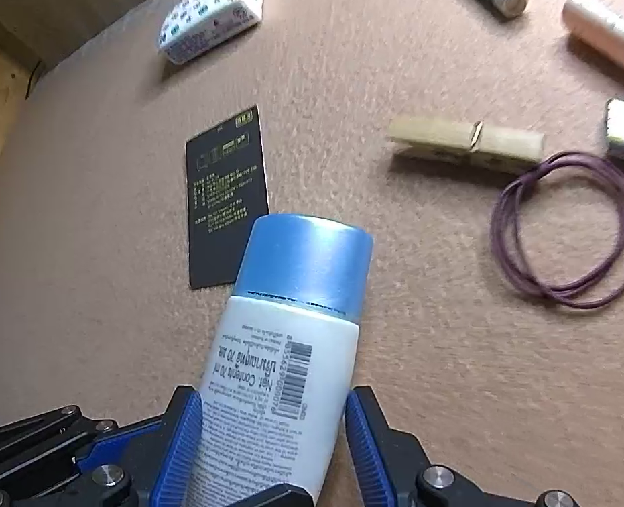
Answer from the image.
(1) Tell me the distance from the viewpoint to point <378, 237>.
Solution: Somewhere near 6.0 inches.
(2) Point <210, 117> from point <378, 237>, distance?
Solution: roughly 5.3 inches
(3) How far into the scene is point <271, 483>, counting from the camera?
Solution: That's 4.0 inches.
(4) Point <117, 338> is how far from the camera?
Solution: Somewhere near 8.2 inches.
